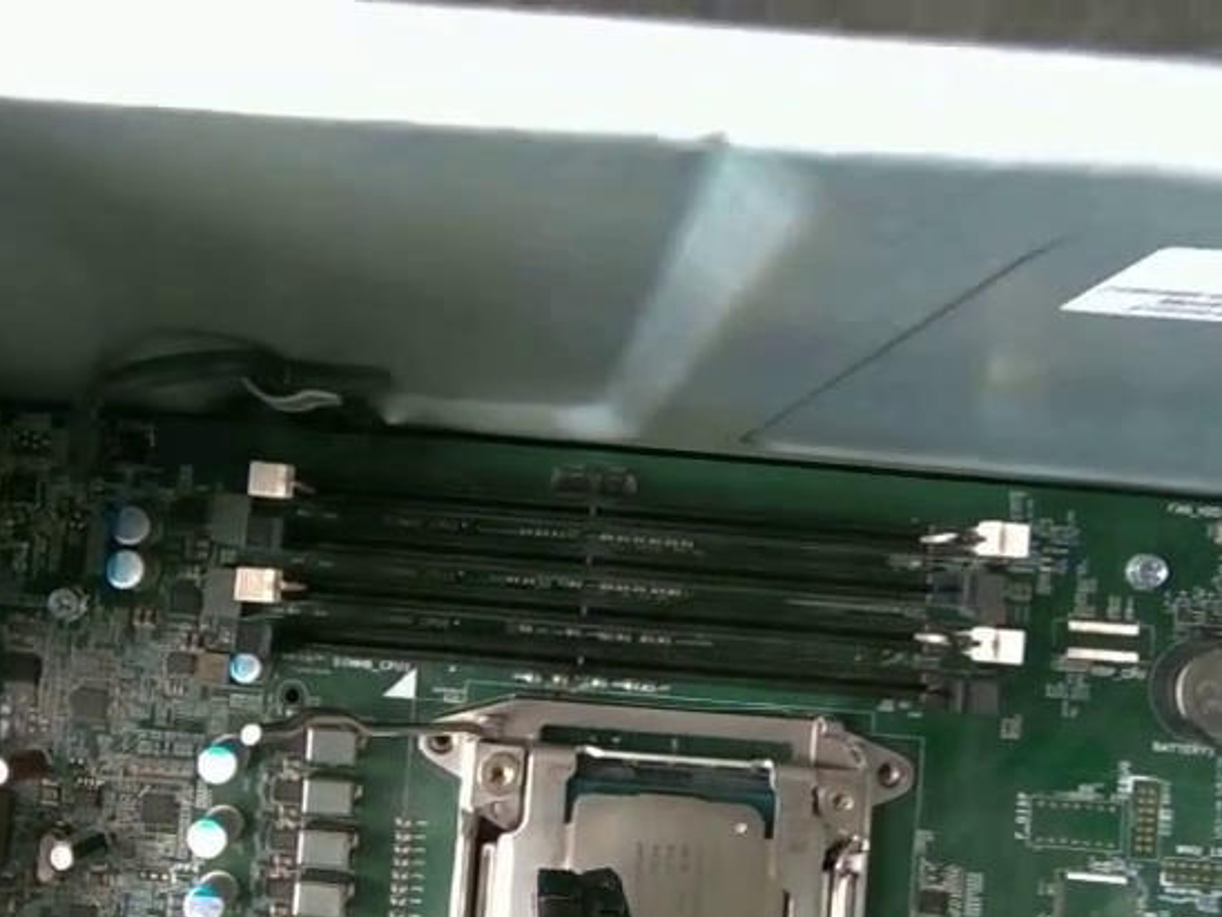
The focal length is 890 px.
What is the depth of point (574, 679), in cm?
18.5
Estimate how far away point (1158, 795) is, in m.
0.184
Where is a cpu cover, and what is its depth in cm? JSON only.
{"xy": [839, 782], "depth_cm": 17.8}
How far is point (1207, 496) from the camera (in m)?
0.186
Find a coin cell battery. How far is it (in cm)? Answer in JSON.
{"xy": [1205, 699], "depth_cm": 17.9}
